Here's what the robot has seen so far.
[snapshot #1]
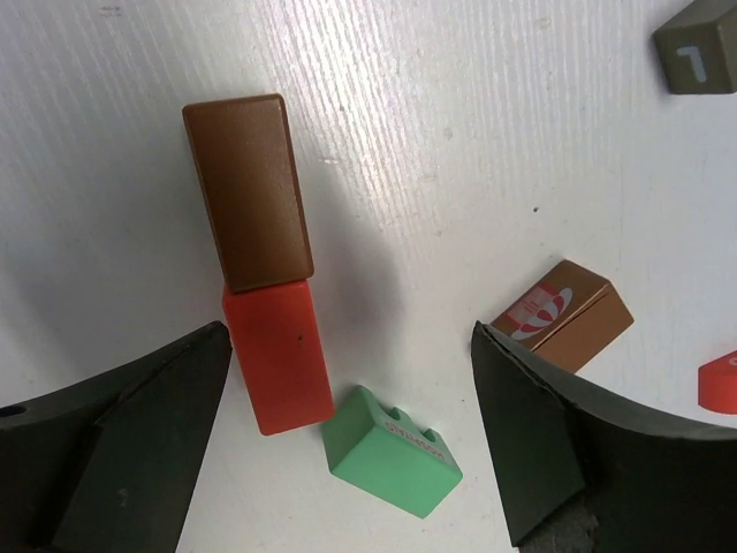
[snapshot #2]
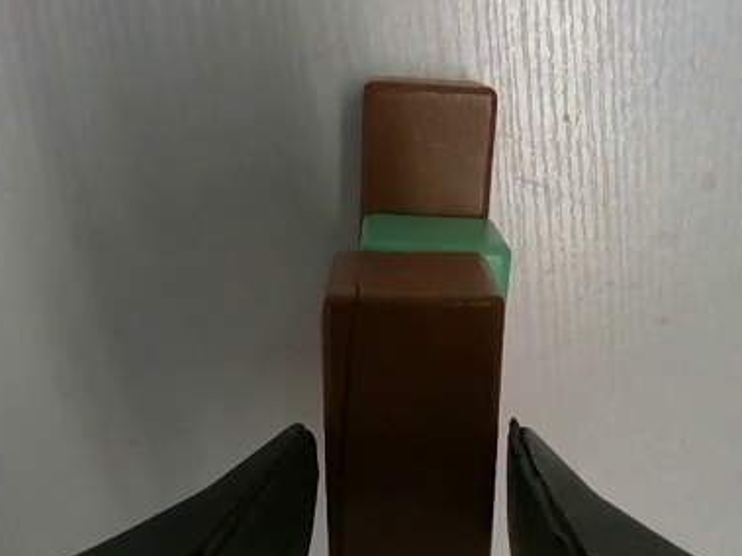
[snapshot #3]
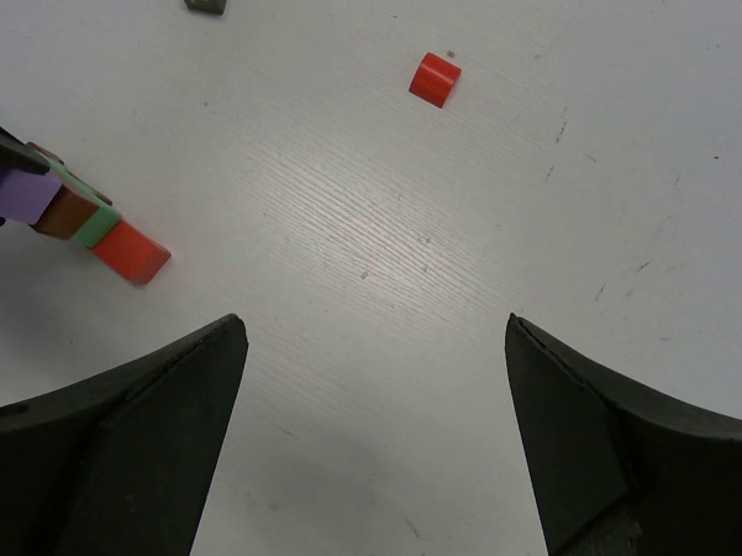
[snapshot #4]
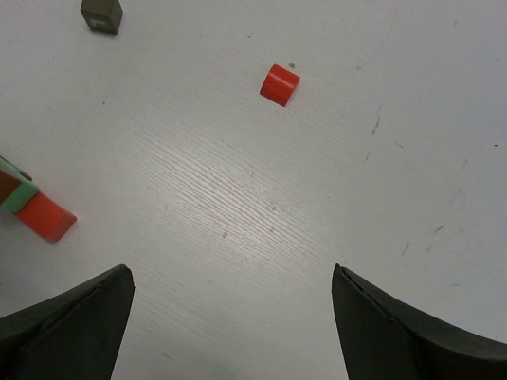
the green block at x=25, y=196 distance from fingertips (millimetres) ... 263
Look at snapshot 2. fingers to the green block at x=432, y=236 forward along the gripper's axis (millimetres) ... 44
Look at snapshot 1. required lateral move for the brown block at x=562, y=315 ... right
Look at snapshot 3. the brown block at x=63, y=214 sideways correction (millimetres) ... left 190
